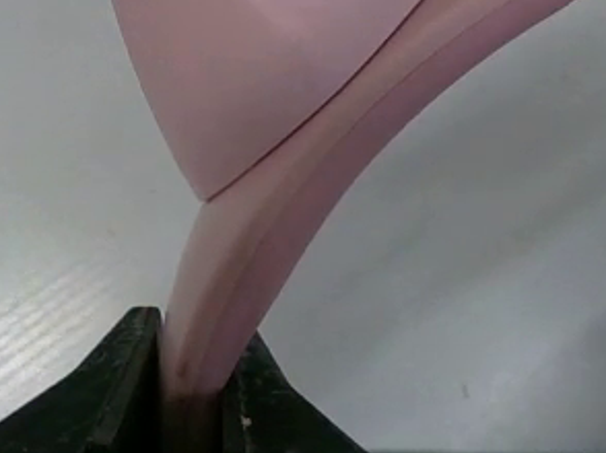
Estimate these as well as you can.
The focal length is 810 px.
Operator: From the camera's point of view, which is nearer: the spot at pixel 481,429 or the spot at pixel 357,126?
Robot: the spot at pixel 357,126
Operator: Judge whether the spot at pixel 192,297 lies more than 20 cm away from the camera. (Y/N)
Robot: N
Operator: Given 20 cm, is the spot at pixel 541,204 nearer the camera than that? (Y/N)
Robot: N
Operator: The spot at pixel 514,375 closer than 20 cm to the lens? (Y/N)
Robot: N
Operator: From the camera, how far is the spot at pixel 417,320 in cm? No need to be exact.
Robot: 36 cm
